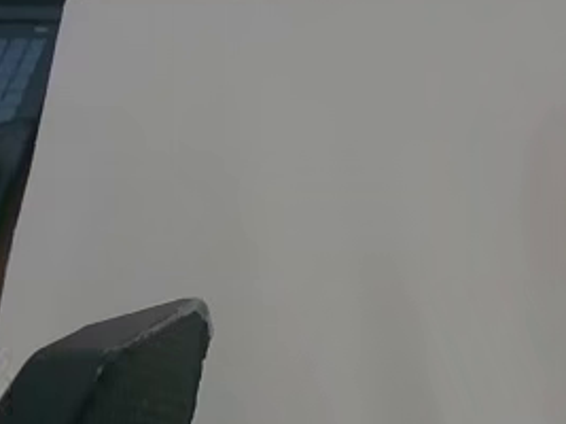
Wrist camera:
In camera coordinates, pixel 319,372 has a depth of 9.6 in.
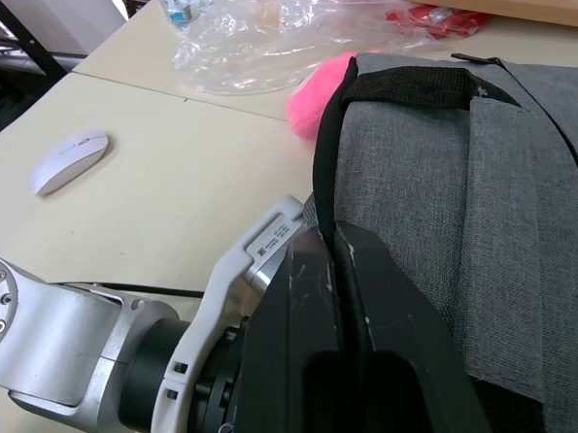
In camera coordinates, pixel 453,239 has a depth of 4.0 in.
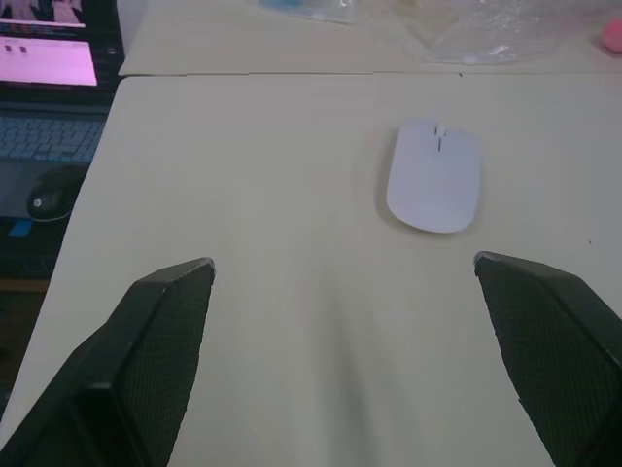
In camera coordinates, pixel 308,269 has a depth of 8.0 in.
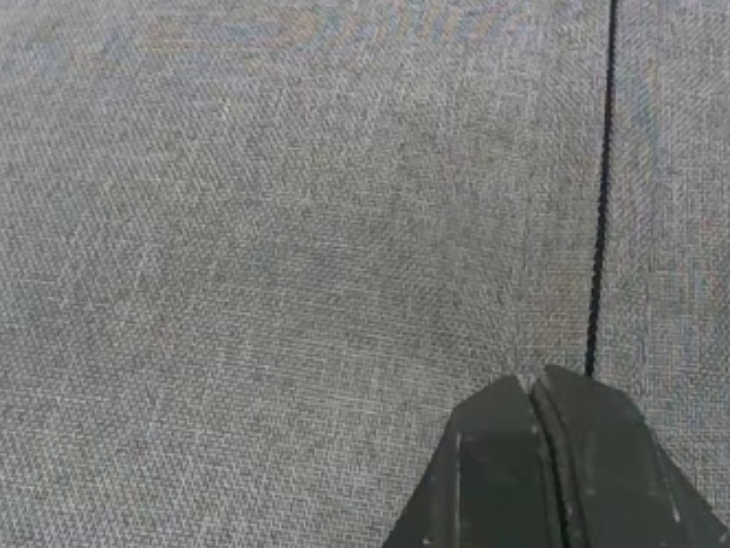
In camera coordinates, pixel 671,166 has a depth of 4.2 in.
